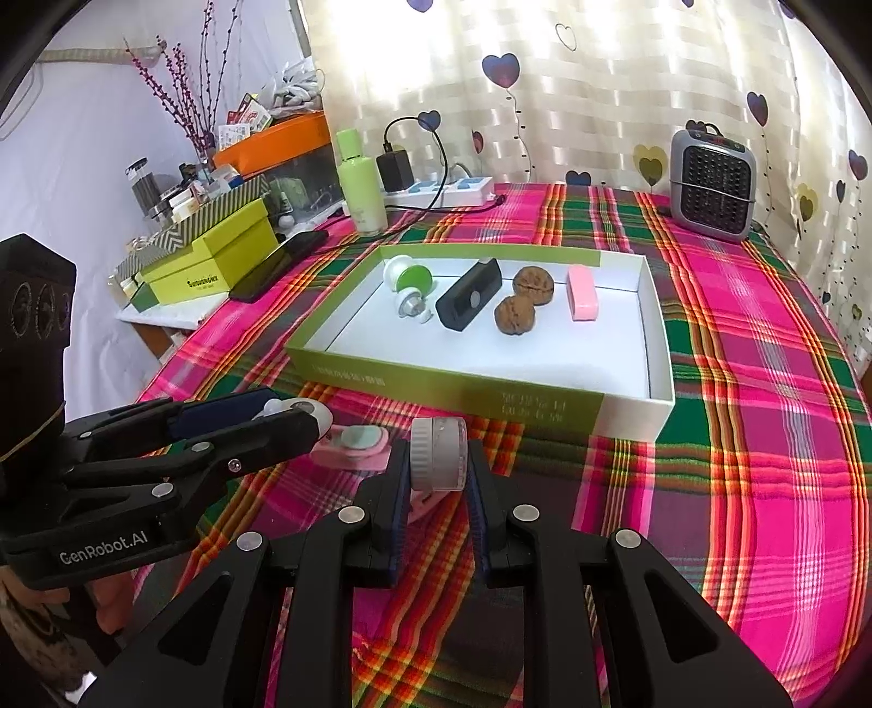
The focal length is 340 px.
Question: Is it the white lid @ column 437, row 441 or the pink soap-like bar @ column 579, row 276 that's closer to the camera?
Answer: the white lid

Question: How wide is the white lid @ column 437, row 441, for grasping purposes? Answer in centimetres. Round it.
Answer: I'd put it at 2 cm.

